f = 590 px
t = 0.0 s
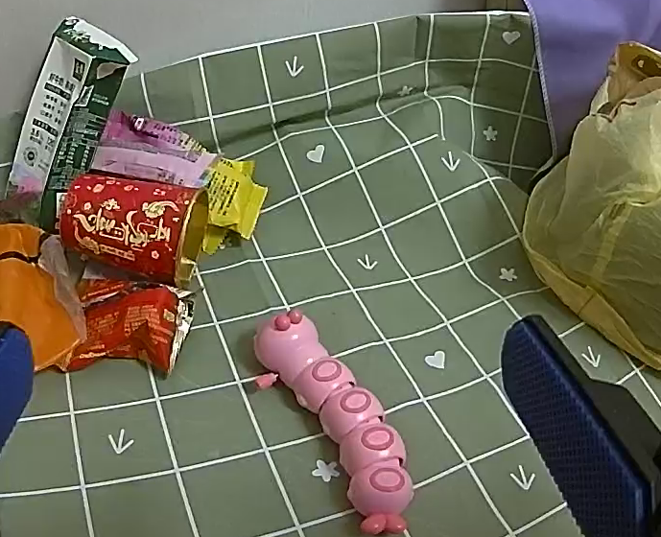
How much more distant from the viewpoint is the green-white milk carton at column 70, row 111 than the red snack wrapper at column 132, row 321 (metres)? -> 0.049 meters
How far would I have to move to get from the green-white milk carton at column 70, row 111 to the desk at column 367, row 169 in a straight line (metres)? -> 0.224 meters
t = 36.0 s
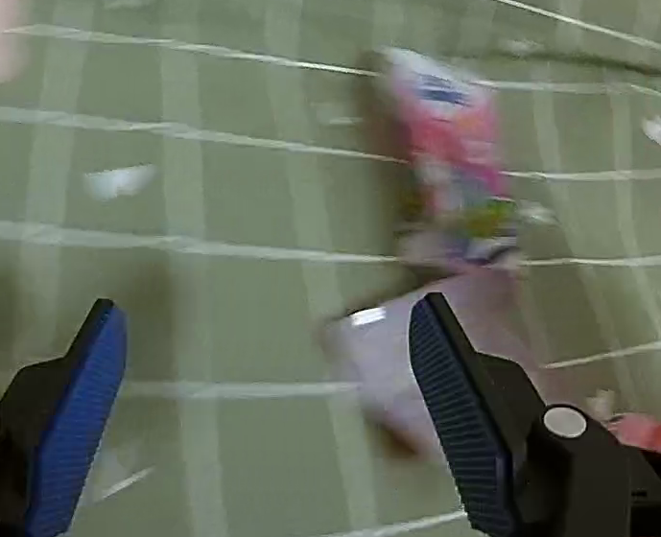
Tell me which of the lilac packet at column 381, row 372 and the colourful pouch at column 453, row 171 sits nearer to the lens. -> the lilac packet
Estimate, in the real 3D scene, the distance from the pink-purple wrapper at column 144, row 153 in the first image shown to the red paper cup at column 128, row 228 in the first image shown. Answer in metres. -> 0.075 meters
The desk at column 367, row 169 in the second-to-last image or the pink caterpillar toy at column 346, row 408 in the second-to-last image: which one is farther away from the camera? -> the desk
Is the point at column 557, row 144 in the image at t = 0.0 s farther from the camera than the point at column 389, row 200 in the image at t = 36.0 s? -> yes
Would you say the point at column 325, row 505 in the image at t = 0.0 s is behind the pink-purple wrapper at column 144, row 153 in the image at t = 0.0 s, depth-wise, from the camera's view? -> no
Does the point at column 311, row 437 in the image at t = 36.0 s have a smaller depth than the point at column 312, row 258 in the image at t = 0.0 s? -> yes
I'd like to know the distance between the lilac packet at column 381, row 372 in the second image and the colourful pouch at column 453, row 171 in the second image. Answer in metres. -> 0.102 meters
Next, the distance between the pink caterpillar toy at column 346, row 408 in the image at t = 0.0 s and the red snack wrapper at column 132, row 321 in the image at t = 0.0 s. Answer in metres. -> 0.127 meters
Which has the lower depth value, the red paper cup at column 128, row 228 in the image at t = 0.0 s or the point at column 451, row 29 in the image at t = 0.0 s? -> the red paper cup at column 128, row 228 in the image at t = 0.0 s
